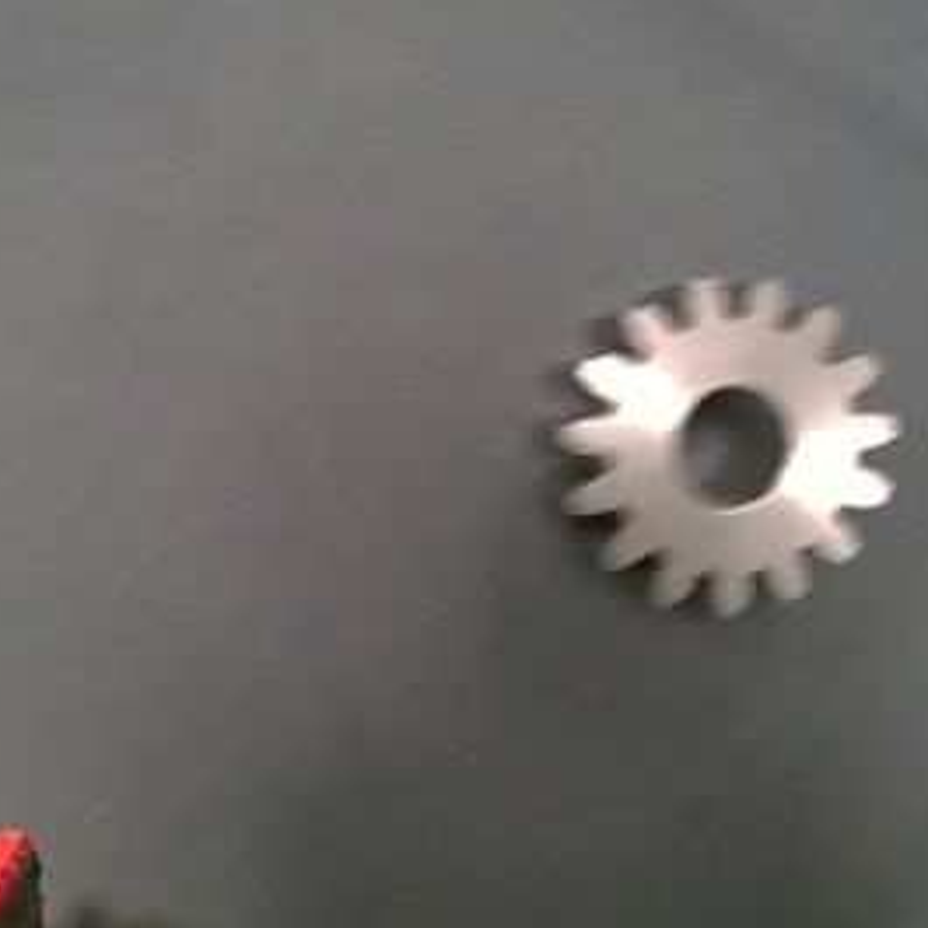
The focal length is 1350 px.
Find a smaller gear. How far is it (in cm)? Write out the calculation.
Position in the image: (723, 348)
Edges: (602, 552), (831, 356)
Span in the image = √((831 - 602)² + (552 - 356)²) = 301 px
Real span ≈ 4.4 cm
Depth = focal length × real span / span in the image = 1350 × 4.4 / 301 = 19.7 cm
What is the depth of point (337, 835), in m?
0.197
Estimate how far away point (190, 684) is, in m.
0.194
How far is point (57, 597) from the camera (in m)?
0.191
